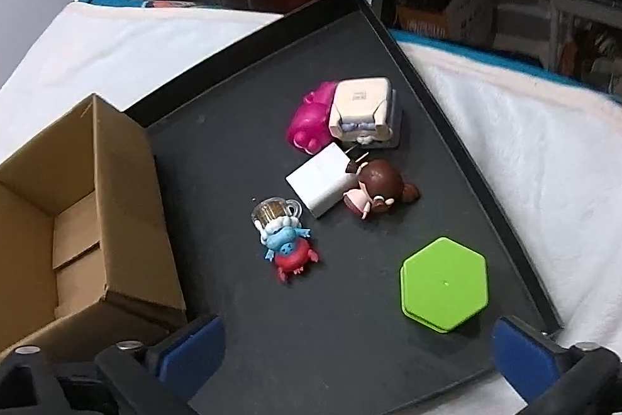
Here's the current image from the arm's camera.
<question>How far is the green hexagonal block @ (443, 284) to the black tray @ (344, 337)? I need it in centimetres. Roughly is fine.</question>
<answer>9 cm</answer>
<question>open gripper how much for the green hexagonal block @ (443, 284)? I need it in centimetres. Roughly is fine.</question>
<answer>6 cm</answer>
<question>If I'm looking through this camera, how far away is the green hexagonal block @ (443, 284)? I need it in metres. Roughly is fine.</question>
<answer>0.25 m</answer>
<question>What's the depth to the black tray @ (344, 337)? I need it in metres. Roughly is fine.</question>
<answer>0.31 m</answer>
